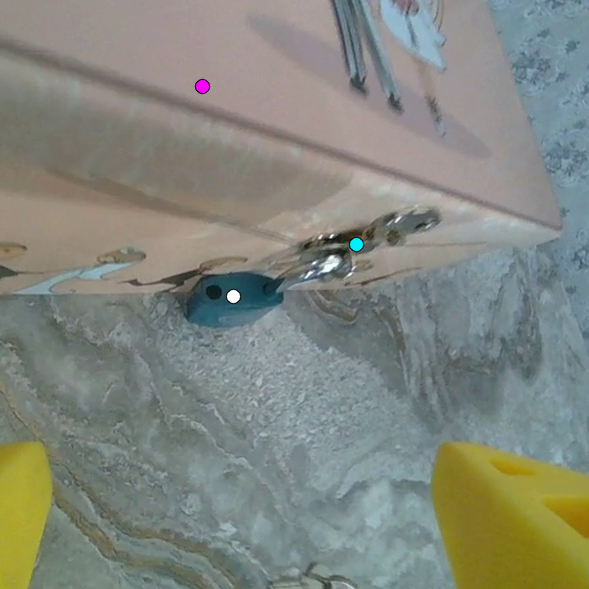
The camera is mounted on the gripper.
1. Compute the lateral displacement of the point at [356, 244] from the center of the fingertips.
3.0 centimetres to the right or so.
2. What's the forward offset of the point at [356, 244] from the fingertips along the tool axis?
About 5.4 centimetres.
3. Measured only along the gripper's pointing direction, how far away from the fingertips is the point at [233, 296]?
Around 6.3 centimetres forward.
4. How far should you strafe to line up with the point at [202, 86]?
Best guess: 0.5 centimetres to the left.
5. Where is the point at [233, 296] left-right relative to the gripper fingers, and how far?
For the point at [233, 296]: 0.2 centimetres to the left.
